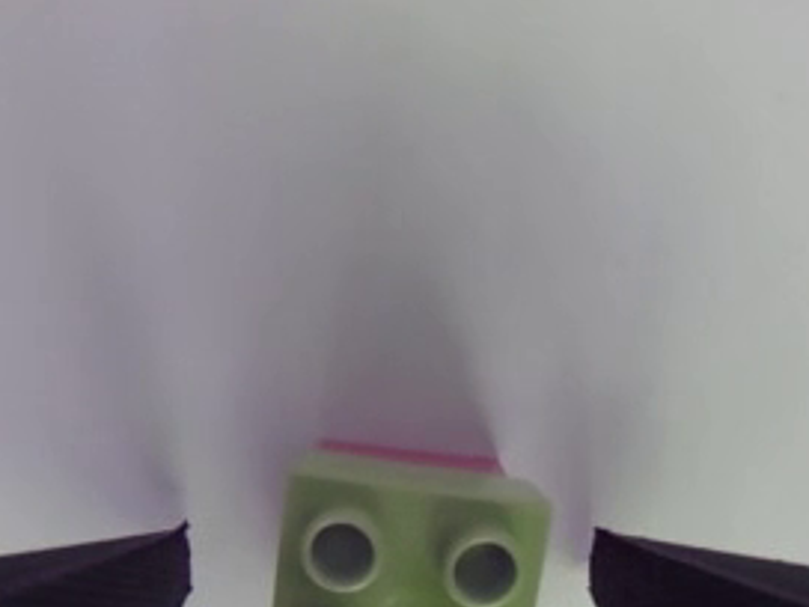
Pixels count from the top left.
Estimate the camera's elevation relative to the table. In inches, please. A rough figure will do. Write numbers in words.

Four inches.

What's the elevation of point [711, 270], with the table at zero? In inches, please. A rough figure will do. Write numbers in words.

Zero inches.

